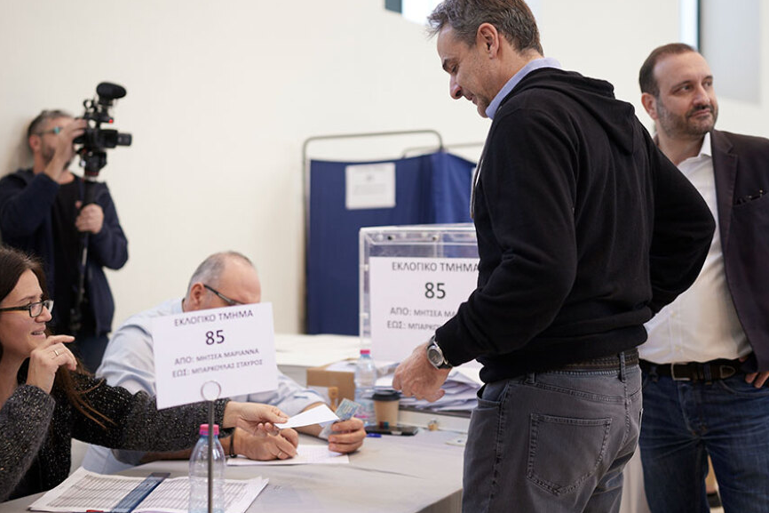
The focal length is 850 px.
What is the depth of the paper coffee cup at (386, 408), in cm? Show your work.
Endpoints: (386, 388), (386, 427)
Physical size ≈ 10.4 cm
Size in pixels = 427 − 388 = 39 px
Depth = focal length × physical size / size in pixels = 850 × 10.4 / 39 = 226.7 cm
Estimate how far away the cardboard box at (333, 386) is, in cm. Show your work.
Endpoints: (306, 385), (355, 385)
Physical size ≈ 14.1 cm
Size in pixels = 355 − 306 = 49 px
Depth = focal length × physical size / size in pixels = 850 × 14.1 / 49 = 244.6 cm
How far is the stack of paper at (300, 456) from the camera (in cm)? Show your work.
Endpoints: (227, 457), (347, 456)
Physical size ≈ 27.2 cm
Size in pixels = √((347 − 227)² + (457 − 456)²) = 120 px
Depth = focal length × physical size / size in pixels = 850 × 27.2 / 120 = 192.7 cm
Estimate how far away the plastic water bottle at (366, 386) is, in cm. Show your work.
Endpoints: (365, 348), (365, 424)
Physical size ≈ 21.3 cm
Size in pixels = 424 − 348 = 76 px
Depth = focal length × physical size / size in pixels = 850 × 21.3 / 76 = 238.2 cm
